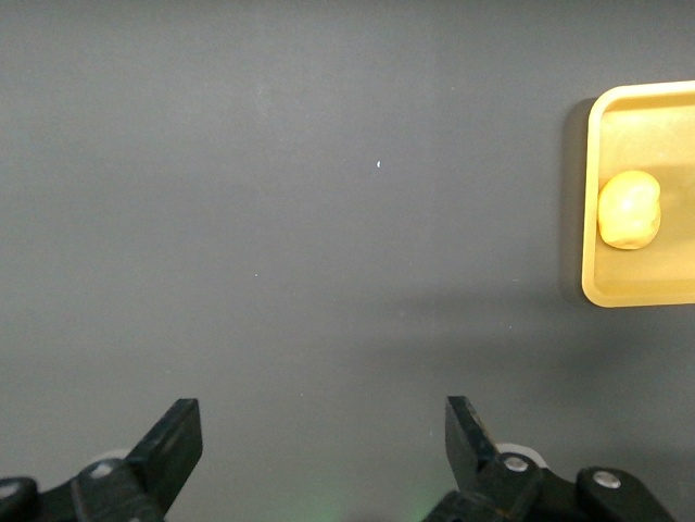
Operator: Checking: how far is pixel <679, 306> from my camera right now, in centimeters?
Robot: 55.4 centimeters
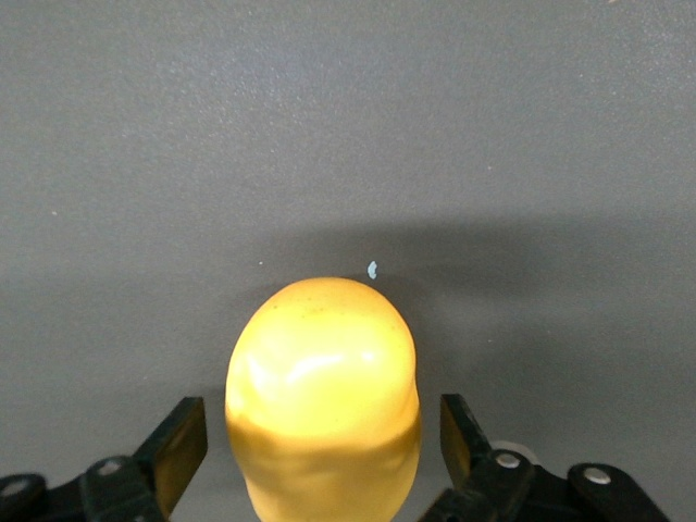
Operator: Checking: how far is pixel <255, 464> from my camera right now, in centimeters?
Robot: 13.3 centimeters
